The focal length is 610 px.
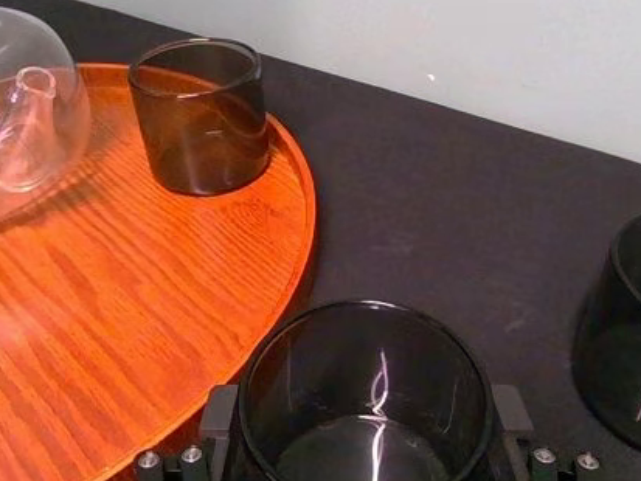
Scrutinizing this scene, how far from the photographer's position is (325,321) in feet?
0.611

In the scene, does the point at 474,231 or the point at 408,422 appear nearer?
the point at 408,422

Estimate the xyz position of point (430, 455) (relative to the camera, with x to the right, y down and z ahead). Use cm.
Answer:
(3.4, 6.6, 18.9)

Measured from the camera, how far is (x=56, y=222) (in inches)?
12.24

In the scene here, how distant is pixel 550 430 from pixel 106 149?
11.15 inches

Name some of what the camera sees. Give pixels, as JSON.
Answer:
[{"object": "glass", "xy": [367, 416]}]

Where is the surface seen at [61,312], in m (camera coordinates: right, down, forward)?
(-0.110, 0.031, 0.263)

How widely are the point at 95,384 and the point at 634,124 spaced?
0.312 m

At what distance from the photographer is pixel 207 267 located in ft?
0.923

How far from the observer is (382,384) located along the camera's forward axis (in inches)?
7.68

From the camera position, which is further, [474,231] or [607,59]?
[607,59]

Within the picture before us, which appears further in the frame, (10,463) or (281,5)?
(281,5)

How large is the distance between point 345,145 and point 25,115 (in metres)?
0.172

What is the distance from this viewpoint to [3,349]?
0.248 meters

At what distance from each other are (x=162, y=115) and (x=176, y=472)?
0.191 m

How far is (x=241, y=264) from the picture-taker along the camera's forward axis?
28.2 centimetres

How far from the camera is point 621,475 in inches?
7.77

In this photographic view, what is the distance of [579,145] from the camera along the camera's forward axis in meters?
0.355
